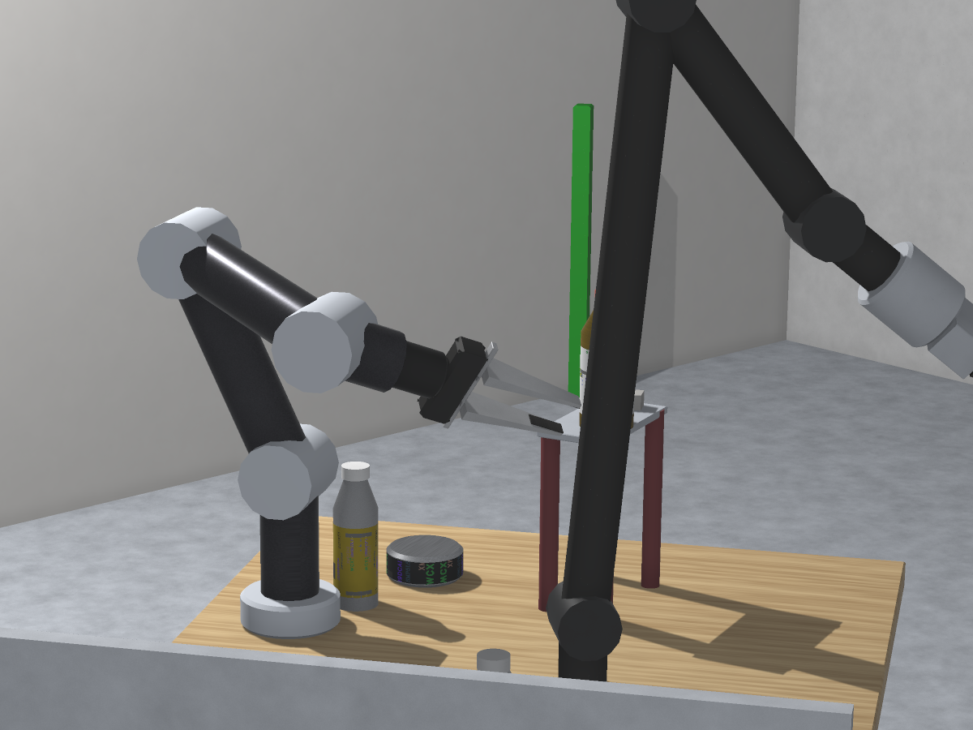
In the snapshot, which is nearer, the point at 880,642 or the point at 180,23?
the point at 880,642

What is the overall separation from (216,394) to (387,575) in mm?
2529

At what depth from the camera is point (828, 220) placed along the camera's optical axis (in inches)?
84.95

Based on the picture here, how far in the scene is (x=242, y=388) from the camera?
100.94 inches

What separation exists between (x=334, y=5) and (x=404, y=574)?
8.909 ft

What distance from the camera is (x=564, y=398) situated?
248.4 cm

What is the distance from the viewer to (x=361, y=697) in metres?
1.92

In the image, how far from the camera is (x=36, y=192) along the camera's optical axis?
15.957 feet

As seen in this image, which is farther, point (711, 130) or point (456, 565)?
point (711, 130)

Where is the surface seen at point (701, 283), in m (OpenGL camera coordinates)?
(0.531, 0.201, -6.235)

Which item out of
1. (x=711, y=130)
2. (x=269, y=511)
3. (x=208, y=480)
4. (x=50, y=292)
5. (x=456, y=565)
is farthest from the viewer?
(x=711, y=130)

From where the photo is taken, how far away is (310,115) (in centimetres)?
529.0

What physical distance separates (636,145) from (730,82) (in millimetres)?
95

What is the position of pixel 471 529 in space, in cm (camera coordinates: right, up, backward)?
(-1.8, -19.2, -295.5)

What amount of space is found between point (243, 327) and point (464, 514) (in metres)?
2.53

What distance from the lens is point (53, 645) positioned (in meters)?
1.96

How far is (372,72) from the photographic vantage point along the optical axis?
5.38m
